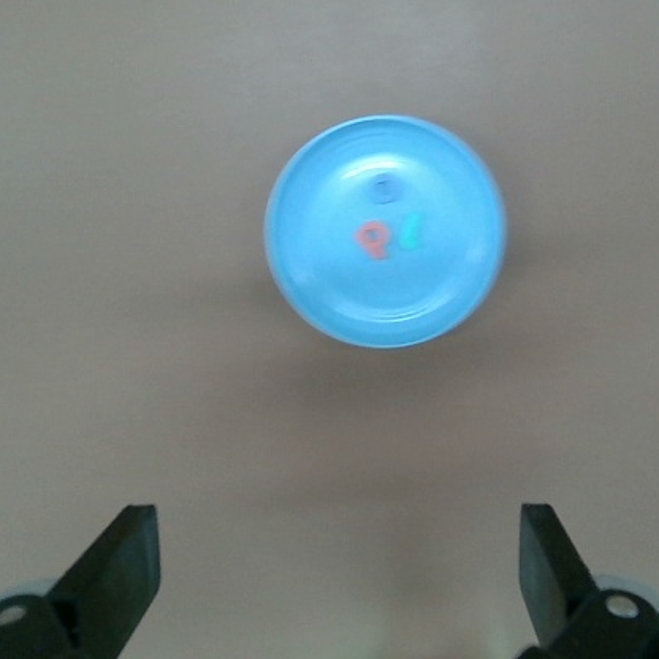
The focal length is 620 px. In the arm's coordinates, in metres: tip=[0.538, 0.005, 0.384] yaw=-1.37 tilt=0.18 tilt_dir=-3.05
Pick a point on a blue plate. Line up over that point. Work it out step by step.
Blue plate: pixel (384, 211)
Where the gripper would land: (375, 241)
Error right in the image ≈ 0.008 m
Error up in the image ≈ 0.026 m
Image right, in the arm's axes = (cos(yaw), sin(yaw)) = (cos(-1.37), sin(-1.37)) = (0.199, -0.980)
Image up, in the arm's axes = (-sin(yaw), cos(yaw)) = (0.980, 0.199)
Move = error right * image right + error up * image up = 0.008 * (0.199, -0.980) + 0.026 * (0.980, 0.199) = (0.027, -0.003) m
Target = tip + move = (0.538, 0.005) + (0.027, -0.003) = (0.565, 0.002) m
Distance to move = sqrt(0.027^2 + (-0.003)^2) = 0.027 m
Already lined up (within 0.02 m)? 0.027 >= 0.02, so no
